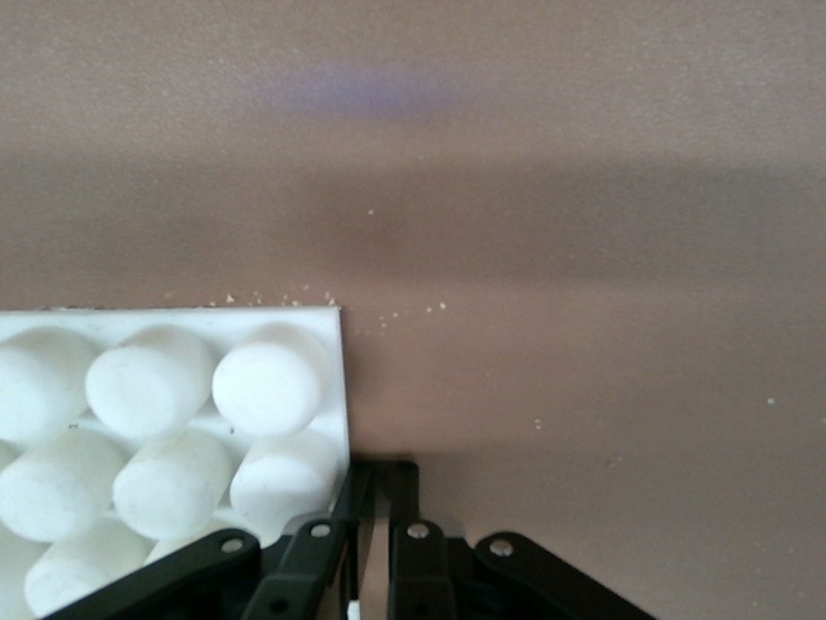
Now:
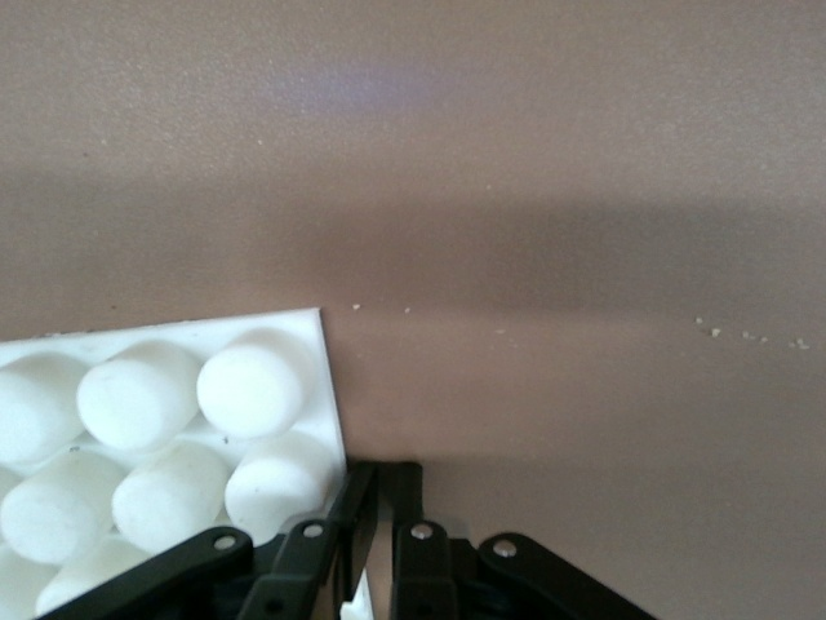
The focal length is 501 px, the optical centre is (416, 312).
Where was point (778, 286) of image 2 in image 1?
[215, 230]
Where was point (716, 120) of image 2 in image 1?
[86, 51]
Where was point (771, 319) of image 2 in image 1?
[219, 267]
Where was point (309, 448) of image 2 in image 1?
moved
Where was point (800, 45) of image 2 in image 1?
out of view
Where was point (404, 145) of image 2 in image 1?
out of view
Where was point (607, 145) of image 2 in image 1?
out of view
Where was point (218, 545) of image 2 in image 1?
on the gripper
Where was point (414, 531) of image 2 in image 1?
on the gripper
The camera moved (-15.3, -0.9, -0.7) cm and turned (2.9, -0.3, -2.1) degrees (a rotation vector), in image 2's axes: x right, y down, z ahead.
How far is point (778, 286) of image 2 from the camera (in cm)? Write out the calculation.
Same point in image 1: (215, 230)
Lens distortion: small
Without the rotation = (215, 230) rotated by (-2.9, 0.3, 2.1) degrees = (222, 249)
Parallax in x = 222 − 778 = -556 px
Pixels from centre = 222 − 416 = -194 px
Depth = (focal length × move right − pixels from centre × move ahead) / parallax = (501 × (-15.3) − (-194) × (-0.7)) / (-556) = (-7665.3 − 135.8) / (-556) = -7801.1 / (-556) = 14.0 cm
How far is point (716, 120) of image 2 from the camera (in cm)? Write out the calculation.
Same point in image 1: (86, 51)
Lens distortion: small
Without the rotation = (86, 51) rotated by (-2.9, 0.3, 2.1) degrees = (107, 72)
Parallax in x = 107 − 716 = -609 px
Pixels from centre = 107 − 416 = -309 px
Depth = (focal length × move right − pixels from centre × move ahead) / parallax = (501 × (-15.3) − (-309) × (-0.7)) / (-609) = (-7665.3 − 216.3) / (-609) = -7881.6 / (-609) = 12.9 cm
